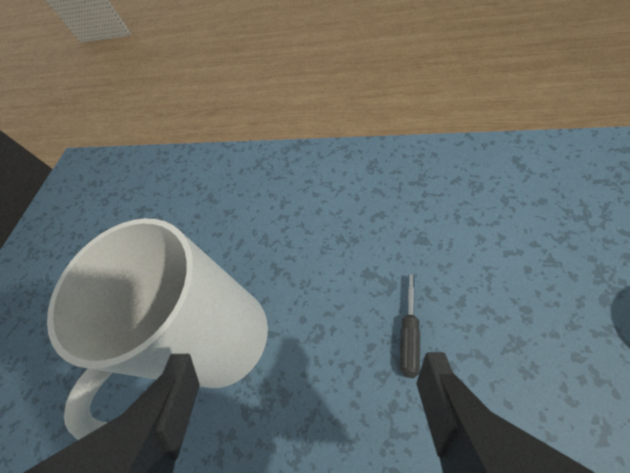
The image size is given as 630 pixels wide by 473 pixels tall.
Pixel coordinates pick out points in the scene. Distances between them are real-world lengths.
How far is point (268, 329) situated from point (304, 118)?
5.194 ft

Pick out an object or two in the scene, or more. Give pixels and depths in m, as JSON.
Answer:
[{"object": "mug", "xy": [137, 301], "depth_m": 0.213}, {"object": "screwdriver", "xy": [409, 336], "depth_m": 0.216}]

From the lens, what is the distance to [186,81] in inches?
80.76

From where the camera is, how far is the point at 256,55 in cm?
203.9

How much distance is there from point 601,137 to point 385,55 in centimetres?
178.7

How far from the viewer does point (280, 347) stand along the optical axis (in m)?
0.24

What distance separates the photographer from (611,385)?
7.59 inches

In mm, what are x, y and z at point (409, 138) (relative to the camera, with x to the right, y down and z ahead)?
(91, -94, 313)

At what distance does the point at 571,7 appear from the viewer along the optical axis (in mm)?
1699

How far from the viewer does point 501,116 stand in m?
1.44

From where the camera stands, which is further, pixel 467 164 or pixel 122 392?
pixel 467 164

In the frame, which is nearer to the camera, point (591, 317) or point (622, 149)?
point (591, 317)

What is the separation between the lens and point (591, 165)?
0.26 metres

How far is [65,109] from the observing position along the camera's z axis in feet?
7.11

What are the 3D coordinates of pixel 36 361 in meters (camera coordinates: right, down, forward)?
(-0.235, 0.105, 0.274)

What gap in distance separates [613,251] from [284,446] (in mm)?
262

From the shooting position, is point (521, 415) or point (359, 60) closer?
point (521, 415)

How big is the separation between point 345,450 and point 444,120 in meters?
1.56
